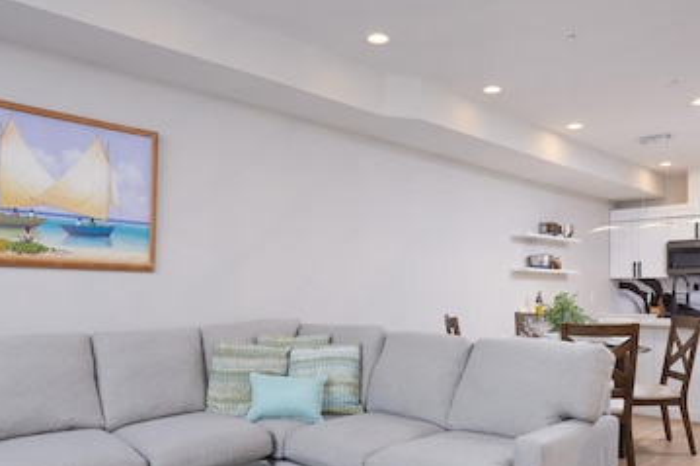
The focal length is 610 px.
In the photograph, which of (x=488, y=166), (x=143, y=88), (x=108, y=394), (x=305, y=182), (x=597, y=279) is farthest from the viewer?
(x=597, y=279)

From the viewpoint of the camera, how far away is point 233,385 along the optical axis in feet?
11.1

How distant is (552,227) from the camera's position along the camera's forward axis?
666cm

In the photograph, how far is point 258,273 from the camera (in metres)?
4.23

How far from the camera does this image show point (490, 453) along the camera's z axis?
8.01ft

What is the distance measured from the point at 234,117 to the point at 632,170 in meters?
4.82

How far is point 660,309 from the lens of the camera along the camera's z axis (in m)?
7.29

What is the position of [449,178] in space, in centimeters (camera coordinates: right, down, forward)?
(93, -49, 568)

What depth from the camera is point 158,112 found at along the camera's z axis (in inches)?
154

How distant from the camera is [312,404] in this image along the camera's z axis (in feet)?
10.6

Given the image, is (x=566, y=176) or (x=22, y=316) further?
(x=566, y=176)

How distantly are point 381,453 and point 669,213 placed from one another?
595 cm

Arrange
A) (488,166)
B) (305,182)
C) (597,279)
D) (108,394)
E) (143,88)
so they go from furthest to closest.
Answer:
1. (597,279)
2. (488,166)
3. (305,182)
4. (143,88)
5. (108,394)

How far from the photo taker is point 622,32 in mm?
3633

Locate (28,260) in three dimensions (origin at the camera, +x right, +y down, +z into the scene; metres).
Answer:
(-1.67, 0.16, 3.31)

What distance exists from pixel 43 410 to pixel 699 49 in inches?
166

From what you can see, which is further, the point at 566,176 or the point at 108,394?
the point at 566,176

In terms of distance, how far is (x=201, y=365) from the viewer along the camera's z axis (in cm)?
348

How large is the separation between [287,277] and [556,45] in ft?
7.65

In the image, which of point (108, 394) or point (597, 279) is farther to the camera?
point (597, 279)

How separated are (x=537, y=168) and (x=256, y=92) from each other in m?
3.11

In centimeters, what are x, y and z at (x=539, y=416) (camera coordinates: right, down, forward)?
(85, 82, 261)

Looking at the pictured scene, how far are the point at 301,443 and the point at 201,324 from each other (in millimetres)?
1310
